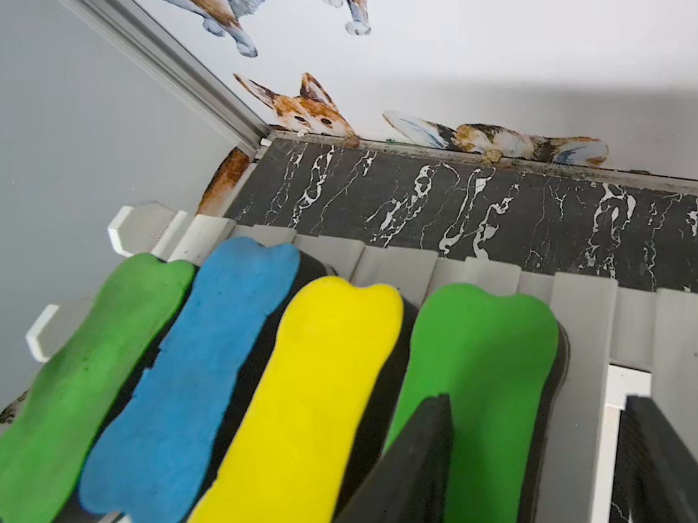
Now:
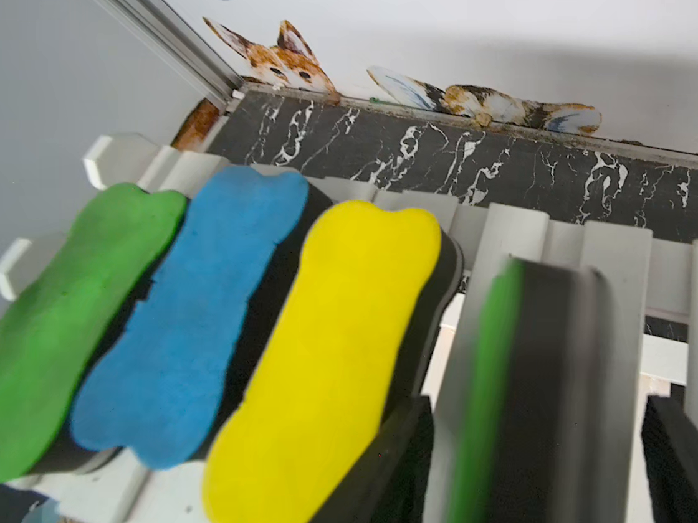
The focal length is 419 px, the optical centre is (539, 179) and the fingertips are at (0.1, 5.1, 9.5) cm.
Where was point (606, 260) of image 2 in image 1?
[572, 312]
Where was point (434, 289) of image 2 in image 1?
[396, 364]
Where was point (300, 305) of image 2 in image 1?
[274, 382]
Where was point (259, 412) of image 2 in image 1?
[231, 488]
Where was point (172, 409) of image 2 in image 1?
[164, 478]
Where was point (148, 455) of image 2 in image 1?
[141, 522]
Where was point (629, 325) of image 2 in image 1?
[591, 375]
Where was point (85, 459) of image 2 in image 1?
[95, 519]
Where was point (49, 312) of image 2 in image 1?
[71, 377]
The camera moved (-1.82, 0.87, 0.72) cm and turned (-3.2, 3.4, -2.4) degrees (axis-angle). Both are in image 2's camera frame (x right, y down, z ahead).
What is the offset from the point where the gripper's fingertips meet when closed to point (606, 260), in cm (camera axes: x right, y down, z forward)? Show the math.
Match in image 1: (572, 312)
Lens distortion: small
With the camera's turn undone = (572, 312) rotated by (3.2, -3.4, 2.4) degrees = (542, 287)
Disparity in x = 542 - 606 = -64 px
Pixels from centre = 542 - 539 = 3 px
Depth = (focal length * move right - pixels from centre * move ahead) / disparity = (419 * (-1.82) - 3 * 0.72) / (-64) = (-762.58 - 2.16) / (-64) = -764.74 / (-64) = 11.9 cm
Right of the camera = (x - centre x) * depth / focal length = (606 - 539) * 11.9 / 419 = 1.9 cm
Down from the camera = (y - centre y) * depth / focal length = (260 - 179) * 11.9 / 419 = 2.3 cm
Offset = (right, down, depth) - fingertips = (1.9, 2.3, 11.9) - (0.1, 5.1, 9.5) = (1.8, -2.8, 2.4) cm
Would the fingertips close on that exact spot? no
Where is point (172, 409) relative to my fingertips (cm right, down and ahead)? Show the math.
Match in image 1: (164, 478)
Lens distortion: small
With the camera's turn undone = (164, 478) rotated by (3.2, -3.4, 2.4) degrees = (120, 443)
Disparity in x = 120 - 172 = -52 px
Pixels from centre = 120 - 539 = -419 px
Depth = (focal length * move right - pixels from centre * move ahead) / disparity = (419 * (-1.82) - (-419) * 0.72) / (-52) = (-762.58 - (-301.68)) / (-52) = -460.9 / (-52) = 8.9 cm
Right of the camera ≈ -7.8 cm
Down from the camera ≈ 4.6 cm
Offset = (right, down, depth) - fingertips = (-7.8, 4.6, 8.9) - (0.1, 5.1, 9.5) = (-7.9, -0.5, -0.6) cm
Would the fingertips close on that exact spot? no
